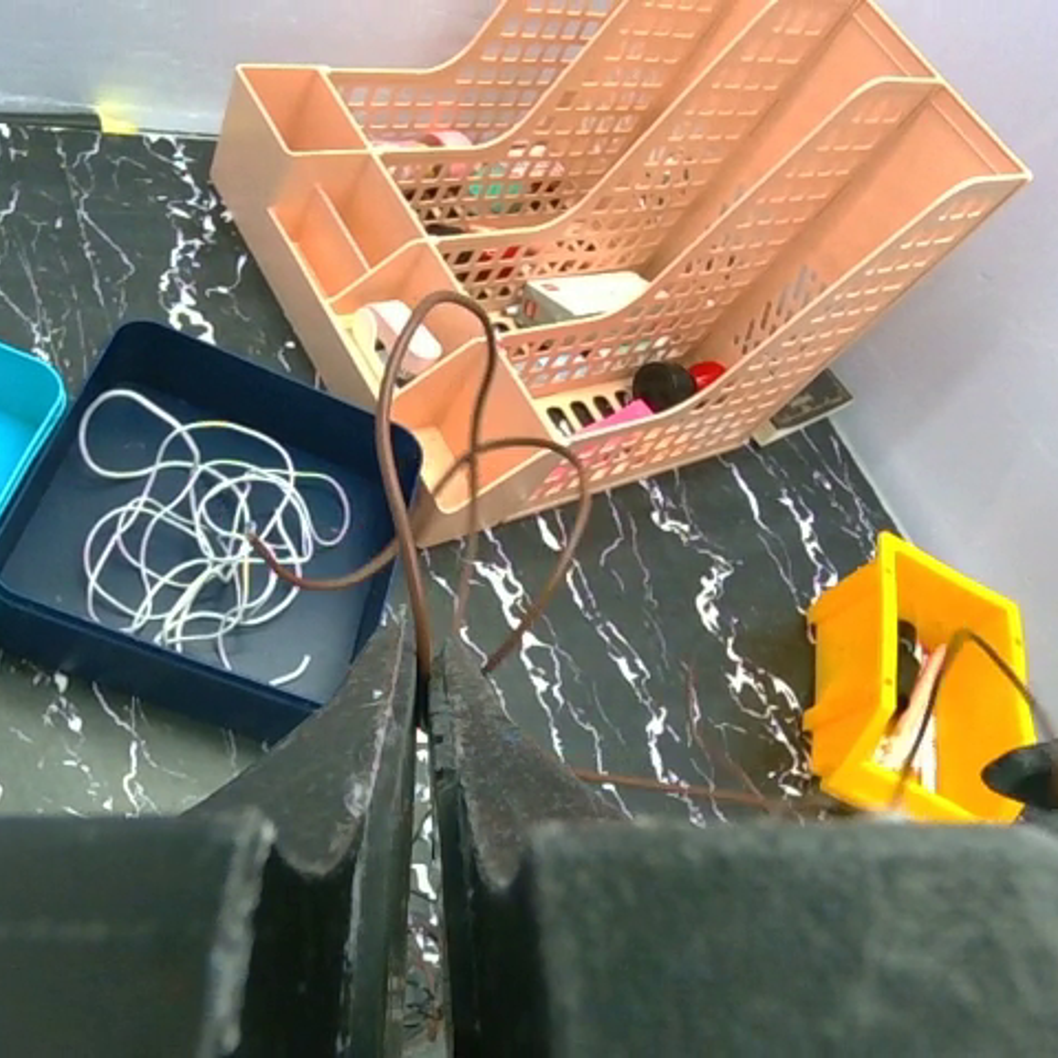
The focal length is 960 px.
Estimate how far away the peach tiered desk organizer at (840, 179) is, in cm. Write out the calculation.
Real size ≈ 44.5 cm
Edge pixels: (285, 312), (992, 132)
Size in the image = sqrt((992 - 285)^2 + (312 - 132)^2) = 730 px
Distance from the camera = focal length * real size / size in the image = 960 * 44.5 / 730 = 58.5 cm
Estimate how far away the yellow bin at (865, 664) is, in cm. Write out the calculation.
Real size ≈ 13.5 cm
Edge pixels: (814, 672), (1025, 681)
Size in the image = sqrt((1025 - 814)^2 + (681 - 672)^2) = 211 px
Distance from the camera = focal length * real size / size in the image = 960 * 13.5 / 211 = 61.4 cm
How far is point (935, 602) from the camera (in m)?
0.668
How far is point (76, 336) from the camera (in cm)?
56.4
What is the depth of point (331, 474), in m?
0.579
